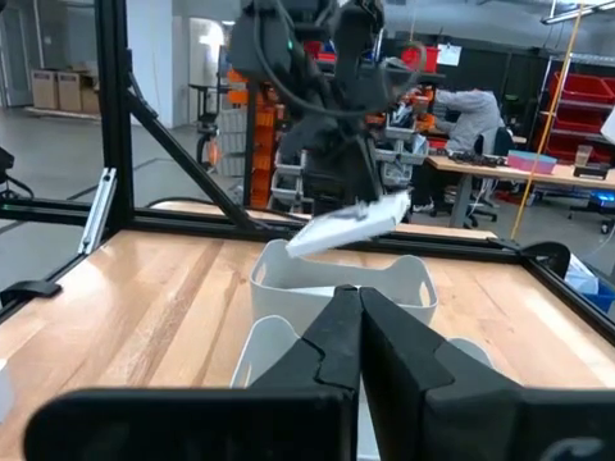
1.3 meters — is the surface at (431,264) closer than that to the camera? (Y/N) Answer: Y
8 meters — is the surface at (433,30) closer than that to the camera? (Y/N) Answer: Y
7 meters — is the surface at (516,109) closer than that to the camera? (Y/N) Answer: Y
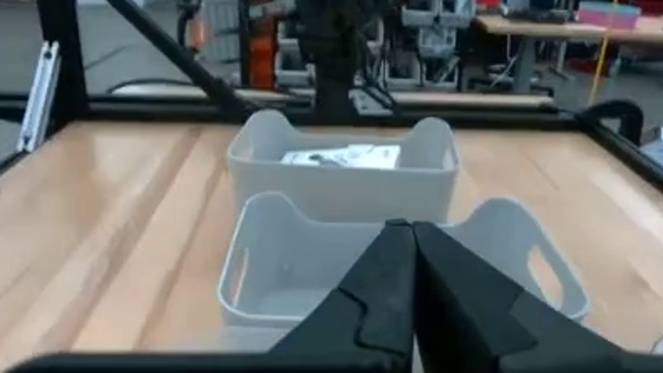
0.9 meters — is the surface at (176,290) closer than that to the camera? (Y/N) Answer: Y
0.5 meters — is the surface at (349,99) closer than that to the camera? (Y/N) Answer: N
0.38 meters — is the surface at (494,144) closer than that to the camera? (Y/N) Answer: N
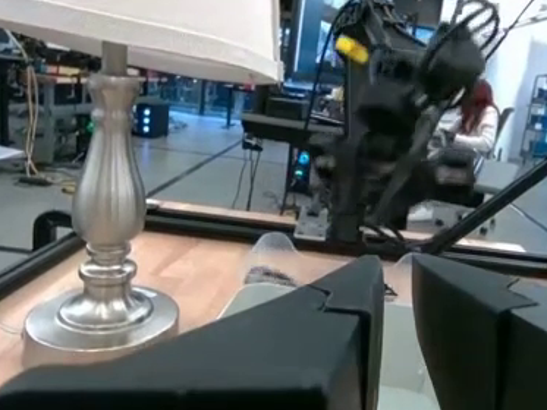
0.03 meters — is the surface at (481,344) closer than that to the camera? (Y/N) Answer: N
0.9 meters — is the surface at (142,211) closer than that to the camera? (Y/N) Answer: Y
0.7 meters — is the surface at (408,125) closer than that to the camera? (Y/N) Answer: Y
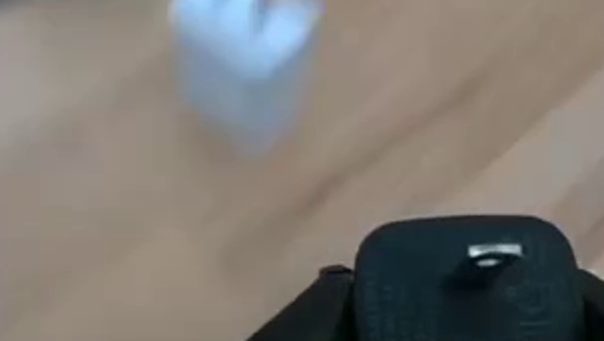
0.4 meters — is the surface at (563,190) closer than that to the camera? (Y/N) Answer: Y
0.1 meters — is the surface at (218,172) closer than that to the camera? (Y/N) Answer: N
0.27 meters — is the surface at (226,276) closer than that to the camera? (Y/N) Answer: Y
